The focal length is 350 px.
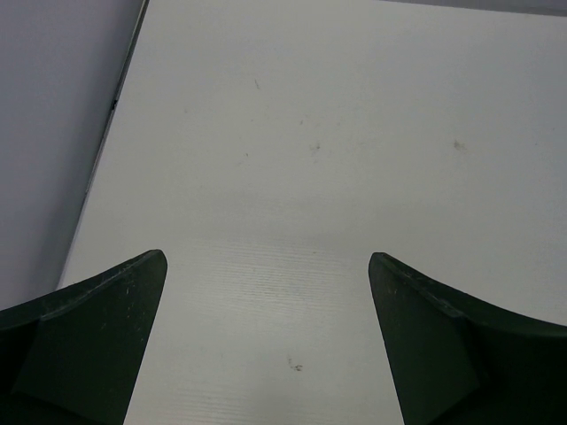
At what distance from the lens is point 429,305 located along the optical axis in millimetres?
93

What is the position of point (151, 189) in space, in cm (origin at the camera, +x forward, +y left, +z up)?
(44.7, 16.5, 3.7)

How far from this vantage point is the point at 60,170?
448 millimetres

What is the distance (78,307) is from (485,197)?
478 millimetres

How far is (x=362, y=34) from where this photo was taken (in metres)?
0.535

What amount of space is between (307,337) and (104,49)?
1.647 feet

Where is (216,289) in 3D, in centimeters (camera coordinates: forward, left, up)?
(40.4, 7.4, -8.2)

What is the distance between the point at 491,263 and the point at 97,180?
0.506 meters

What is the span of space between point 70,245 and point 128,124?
18.1cm

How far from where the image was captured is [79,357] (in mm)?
84

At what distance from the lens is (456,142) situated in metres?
0.469

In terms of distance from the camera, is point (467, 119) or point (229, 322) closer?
point (229, 322)

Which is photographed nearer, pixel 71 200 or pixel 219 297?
pixel 219 297

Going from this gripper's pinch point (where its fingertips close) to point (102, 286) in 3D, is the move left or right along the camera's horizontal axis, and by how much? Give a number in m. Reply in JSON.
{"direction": "left", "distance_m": 0.045}

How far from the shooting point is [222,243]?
1.386ft

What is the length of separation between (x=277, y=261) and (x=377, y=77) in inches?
12.24

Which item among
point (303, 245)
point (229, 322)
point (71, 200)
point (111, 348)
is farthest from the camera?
point (71, 200)

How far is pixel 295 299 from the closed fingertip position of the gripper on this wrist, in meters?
0.263

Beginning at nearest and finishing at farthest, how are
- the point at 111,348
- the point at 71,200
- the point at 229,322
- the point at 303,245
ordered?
the point at 111,348 < the point at 229,322 < the point at 303,245 < the point at 71,200

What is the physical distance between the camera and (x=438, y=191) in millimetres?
445

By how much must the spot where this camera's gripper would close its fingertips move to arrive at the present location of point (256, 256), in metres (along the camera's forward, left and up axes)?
(0.268, 0.023, -0.029)

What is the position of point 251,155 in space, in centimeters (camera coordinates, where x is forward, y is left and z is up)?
(46.3, 3.8, 8.4)

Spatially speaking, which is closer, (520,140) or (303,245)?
(303,245)

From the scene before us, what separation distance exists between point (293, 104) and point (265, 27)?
15.3cm

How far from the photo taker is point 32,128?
40.1 cm

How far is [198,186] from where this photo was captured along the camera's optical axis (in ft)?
1.469

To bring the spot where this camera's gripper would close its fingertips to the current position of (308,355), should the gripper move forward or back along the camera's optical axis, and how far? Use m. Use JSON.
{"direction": "forward", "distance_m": 0.230}
